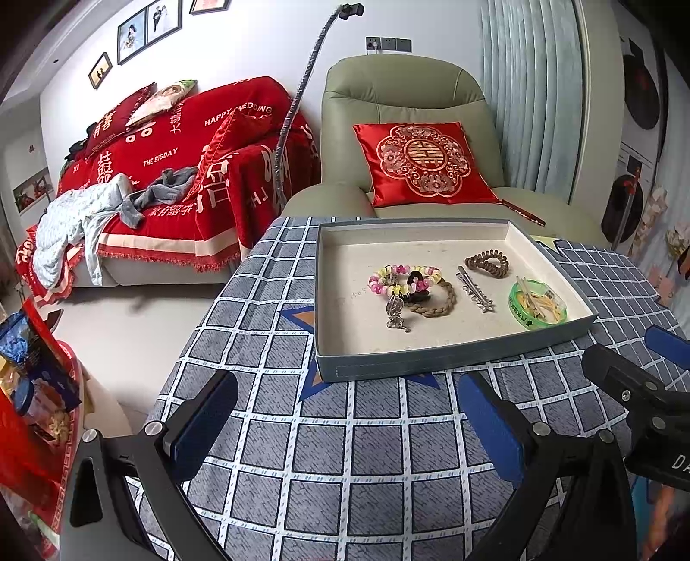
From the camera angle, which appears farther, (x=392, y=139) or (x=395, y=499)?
(x=392, y=139)

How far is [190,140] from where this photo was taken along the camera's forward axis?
3.619 ft

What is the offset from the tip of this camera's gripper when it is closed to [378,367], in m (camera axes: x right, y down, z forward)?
(0.022, 0.019, 0.059)

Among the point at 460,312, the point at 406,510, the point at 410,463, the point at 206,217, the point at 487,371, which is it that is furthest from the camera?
the point at 206,217

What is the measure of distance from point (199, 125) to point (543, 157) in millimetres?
1669

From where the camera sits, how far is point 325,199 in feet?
2.091

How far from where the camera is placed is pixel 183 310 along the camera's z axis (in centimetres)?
108.0

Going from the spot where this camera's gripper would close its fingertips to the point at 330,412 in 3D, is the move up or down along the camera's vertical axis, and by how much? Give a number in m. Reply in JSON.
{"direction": "down", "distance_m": 0.051}

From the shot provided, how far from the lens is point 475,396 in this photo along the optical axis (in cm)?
8.4

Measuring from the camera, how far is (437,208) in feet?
2.269

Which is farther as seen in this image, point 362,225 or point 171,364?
point 171,364

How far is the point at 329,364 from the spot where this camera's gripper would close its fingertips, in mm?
56

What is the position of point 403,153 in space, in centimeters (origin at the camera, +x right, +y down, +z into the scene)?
(17.5, -44.7, 74.5)

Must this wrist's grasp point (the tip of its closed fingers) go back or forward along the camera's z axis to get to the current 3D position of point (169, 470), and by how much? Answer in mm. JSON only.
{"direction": "back", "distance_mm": 84}

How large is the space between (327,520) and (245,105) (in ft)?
5.018

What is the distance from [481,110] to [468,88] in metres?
0.118

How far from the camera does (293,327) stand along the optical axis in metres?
0.248

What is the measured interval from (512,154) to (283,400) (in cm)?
131.8

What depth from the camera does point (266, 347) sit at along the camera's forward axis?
0.231 metres

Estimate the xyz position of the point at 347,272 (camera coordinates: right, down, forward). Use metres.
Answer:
(-0.001, -0.026, 0.304)

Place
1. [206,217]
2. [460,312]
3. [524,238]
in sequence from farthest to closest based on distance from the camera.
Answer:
[206,217], [524,238], [460,312]

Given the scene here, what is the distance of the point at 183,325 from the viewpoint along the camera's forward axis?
3.323ft

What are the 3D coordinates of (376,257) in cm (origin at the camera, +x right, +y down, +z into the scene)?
(3.6, -4.6, 32.7)

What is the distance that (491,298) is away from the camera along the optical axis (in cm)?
26.0

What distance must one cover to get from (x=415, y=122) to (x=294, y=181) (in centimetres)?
59.4

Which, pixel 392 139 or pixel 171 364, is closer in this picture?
pixel 392 139

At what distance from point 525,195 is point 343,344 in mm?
921
